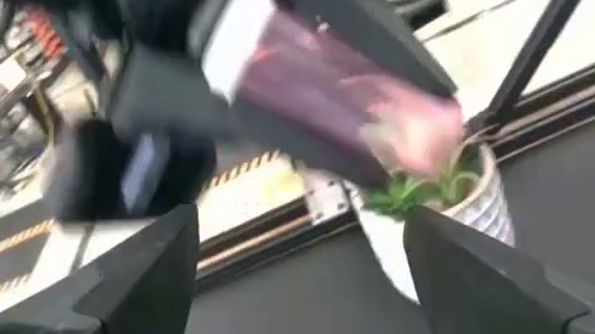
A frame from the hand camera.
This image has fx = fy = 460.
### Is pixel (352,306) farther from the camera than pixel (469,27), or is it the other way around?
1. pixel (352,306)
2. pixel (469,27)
2

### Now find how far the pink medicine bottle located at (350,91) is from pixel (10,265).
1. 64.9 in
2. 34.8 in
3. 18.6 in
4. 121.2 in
4

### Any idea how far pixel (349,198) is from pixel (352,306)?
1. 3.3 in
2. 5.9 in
2

